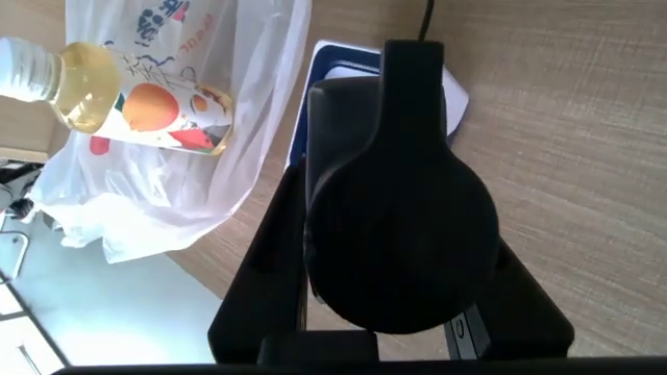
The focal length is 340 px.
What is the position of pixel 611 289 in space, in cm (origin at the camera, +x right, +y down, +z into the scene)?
(15.5, 5.8, 18.9)

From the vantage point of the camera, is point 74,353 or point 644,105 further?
point 74,353

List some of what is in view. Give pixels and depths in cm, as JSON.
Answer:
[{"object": "scanner", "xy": [328, 63], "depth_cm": 23.9}, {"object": "bag", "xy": [156, 198], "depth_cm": 32.2}]

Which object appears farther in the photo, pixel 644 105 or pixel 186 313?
pixel 186 313

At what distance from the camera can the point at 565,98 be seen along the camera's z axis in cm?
21.1

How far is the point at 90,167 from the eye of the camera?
0.987 ft

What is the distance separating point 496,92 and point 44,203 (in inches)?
14.50

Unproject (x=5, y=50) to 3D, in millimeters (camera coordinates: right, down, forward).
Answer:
(-211, -87, 217)

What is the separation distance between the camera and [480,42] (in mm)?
240

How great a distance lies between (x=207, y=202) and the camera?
0.31m

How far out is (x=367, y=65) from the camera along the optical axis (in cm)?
23.1

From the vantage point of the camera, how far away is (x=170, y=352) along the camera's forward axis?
1432 millimetres

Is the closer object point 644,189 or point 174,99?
point 644,189

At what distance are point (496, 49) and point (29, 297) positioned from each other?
2972 millimetres

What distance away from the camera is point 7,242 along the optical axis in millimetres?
2465

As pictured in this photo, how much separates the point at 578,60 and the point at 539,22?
0.04 metres

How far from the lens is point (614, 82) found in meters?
0.20

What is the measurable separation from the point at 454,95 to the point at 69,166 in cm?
32.4
